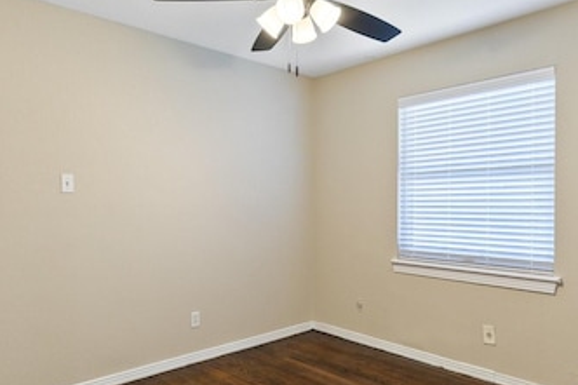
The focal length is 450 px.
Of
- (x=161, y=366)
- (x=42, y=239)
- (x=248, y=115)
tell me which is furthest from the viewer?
(x=248, y=115)

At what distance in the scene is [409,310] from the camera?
3.59 metres

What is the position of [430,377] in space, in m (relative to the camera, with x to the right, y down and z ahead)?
(1.00, 1.30, 3.16)

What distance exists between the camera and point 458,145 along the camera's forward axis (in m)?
3.34

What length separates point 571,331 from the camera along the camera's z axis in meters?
2.72

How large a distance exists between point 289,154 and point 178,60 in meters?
1.32

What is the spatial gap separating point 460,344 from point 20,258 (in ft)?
9.78

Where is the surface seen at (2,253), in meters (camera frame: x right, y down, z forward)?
(-1.66, 0.36, 2.62)

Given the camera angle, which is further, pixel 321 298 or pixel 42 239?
pixel 321 298

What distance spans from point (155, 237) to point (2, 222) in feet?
3.21

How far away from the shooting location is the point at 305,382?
10.1ft

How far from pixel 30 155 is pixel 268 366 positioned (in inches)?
85.8

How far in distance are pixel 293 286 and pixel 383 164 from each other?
4.61 ft

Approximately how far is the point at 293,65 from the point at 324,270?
1921 millimetres

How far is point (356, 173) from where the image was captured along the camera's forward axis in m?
4.06

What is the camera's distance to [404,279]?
3.65 meters

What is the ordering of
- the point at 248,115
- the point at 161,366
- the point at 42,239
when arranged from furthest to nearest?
the point at 248,115, the point at 161,366, the point at 42,239

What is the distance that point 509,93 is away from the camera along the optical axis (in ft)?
10.0

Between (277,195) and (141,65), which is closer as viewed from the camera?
(141,65)

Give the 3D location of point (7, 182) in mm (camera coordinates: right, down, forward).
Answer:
(-1643, -57, 2644)

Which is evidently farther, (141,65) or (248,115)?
(248,115)

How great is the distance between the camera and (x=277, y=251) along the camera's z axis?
409 cm

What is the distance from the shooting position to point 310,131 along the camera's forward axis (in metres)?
4.41
